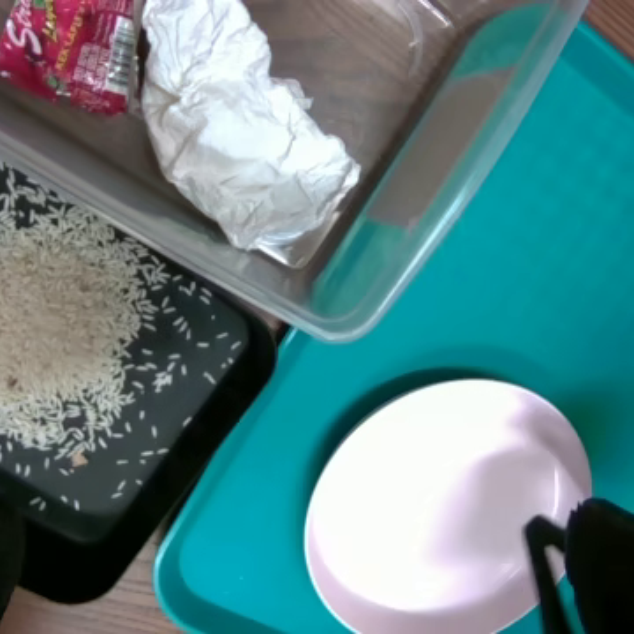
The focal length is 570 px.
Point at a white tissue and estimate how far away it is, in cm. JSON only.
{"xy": [250, 161], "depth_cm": 25.5}
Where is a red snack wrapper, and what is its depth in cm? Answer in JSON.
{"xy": [67, 46], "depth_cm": 25.8}
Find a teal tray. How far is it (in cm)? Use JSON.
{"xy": [622, 284], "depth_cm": 35.8}
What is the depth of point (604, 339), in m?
0.364
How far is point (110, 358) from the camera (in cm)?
31.0
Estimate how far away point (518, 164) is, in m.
0.328
